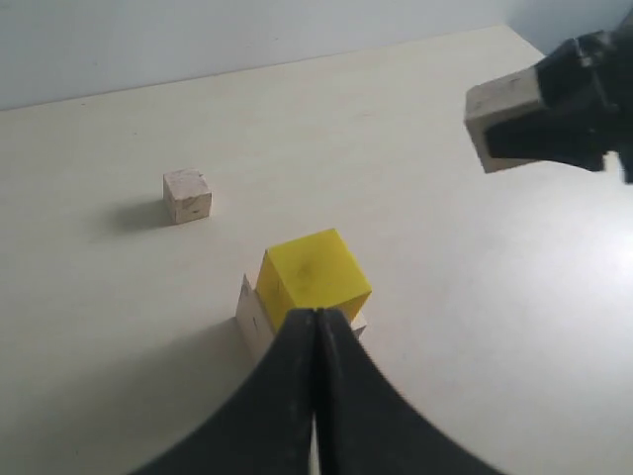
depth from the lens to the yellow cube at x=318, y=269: 35.6 centimetres
